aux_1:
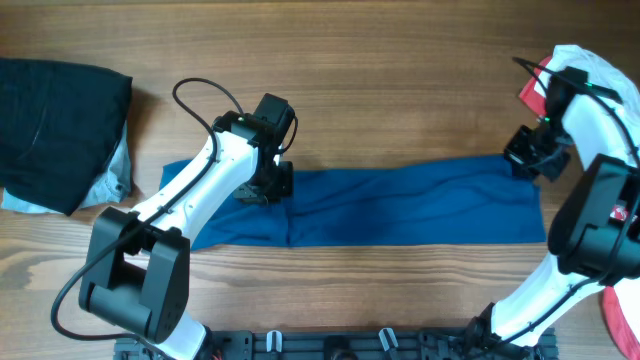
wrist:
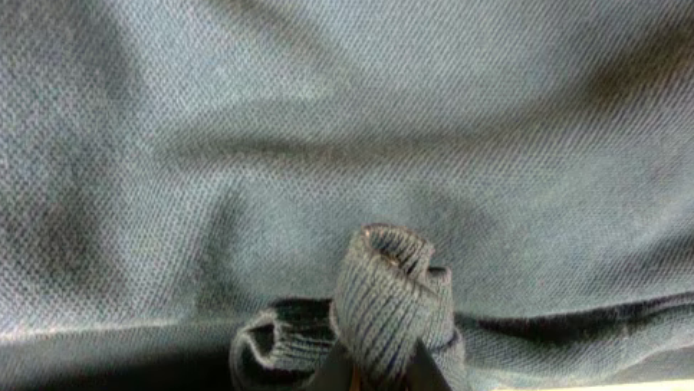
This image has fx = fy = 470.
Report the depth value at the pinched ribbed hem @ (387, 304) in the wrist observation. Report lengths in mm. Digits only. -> 86
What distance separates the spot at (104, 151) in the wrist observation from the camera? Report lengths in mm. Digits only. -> 108
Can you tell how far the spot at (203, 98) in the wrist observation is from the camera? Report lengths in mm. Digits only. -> 110
